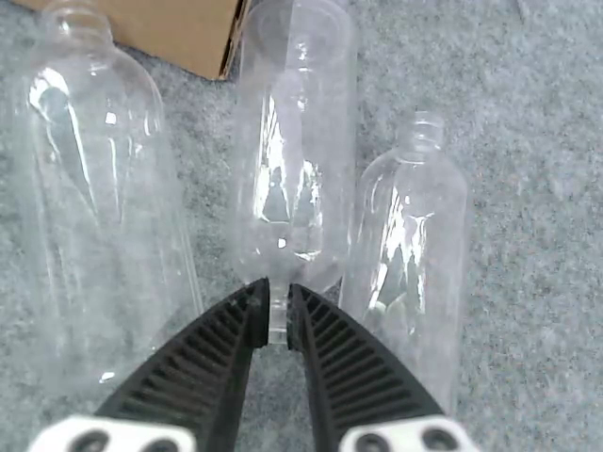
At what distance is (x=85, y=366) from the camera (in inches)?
5.26

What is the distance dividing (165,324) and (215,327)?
0.044 metres

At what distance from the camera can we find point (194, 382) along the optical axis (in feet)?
0.290

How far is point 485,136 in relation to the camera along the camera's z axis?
207mm

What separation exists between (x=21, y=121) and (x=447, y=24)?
19.1cm

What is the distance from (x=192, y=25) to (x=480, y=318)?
0.529ft

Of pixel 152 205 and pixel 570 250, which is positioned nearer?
pixel 152 205

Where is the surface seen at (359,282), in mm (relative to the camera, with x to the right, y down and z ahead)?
(18, 21, 155)

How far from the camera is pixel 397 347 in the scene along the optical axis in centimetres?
15.5

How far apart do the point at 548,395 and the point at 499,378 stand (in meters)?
0.027

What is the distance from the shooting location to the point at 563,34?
23.9 centimetres

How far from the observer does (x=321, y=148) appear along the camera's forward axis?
15.4 centimetres

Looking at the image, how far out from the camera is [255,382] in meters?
0.149

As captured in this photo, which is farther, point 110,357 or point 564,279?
point 564,279

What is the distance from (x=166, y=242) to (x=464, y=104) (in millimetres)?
152

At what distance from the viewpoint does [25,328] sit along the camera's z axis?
132mm

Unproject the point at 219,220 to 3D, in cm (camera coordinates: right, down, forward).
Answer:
(-3.4, -0.2, 15.8)

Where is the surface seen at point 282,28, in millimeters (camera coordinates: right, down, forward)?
(-11, -76, 163)

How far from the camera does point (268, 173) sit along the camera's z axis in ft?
0.485

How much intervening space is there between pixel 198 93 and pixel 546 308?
179mm

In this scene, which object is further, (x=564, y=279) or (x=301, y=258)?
(x=564, y=279)
